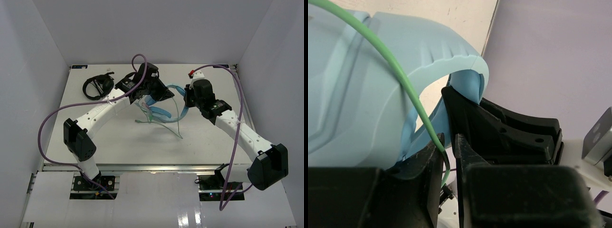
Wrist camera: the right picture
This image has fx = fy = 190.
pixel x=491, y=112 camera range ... 200 mm.
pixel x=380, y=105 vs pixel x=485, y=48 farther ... Pixel x=485, y=48.
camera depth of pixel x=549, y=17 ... 513 mm.
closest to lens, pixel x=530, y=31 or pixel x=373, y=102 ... Pixel x=373, y=102.
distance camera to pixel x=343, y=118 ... 72 mm.
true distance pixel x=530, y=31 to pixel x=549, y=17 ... 57 mm.
